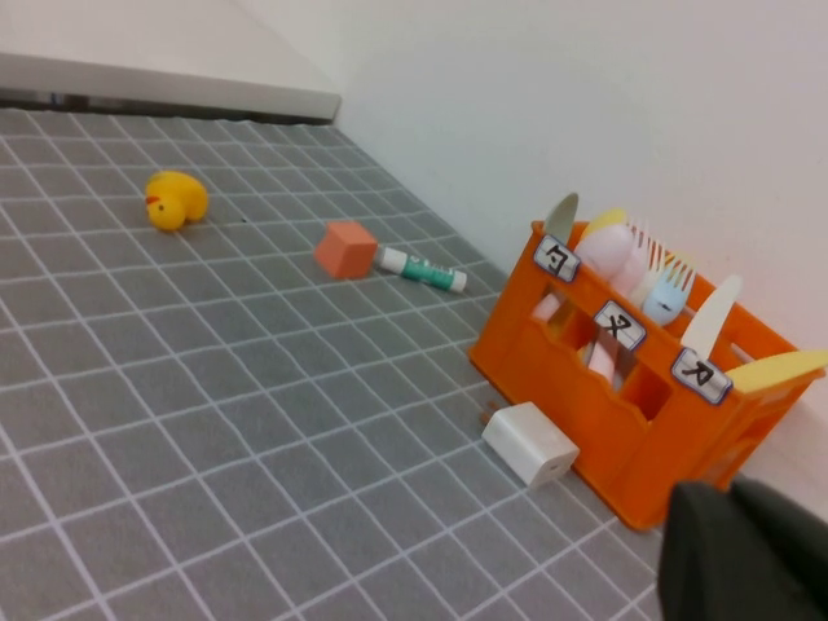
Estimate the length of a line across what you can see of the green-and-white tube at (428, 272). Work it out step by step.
Actual size ≈ 8.8 cm
Endpoints: (377, 255), (464, 285)
Apparent size = sqrt((464 - 377)^2 + (285 - 255)^2) = 92 px
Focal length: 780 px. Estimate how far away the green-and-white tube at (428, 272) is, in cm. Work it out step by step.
Depth = focal length * actual size / apparent size = 780 * 8.8 / 92 = 74.6 cm
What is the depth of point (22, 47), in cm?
72.5
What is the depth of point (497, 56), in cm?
80.2
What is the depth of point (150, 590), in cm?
37.7
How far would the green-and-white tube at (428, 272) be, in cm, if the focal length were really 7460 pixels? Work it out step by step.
Depth = focal length * actual size / apparent size = 7460 * 8.8 / 92 = 713.6 cm
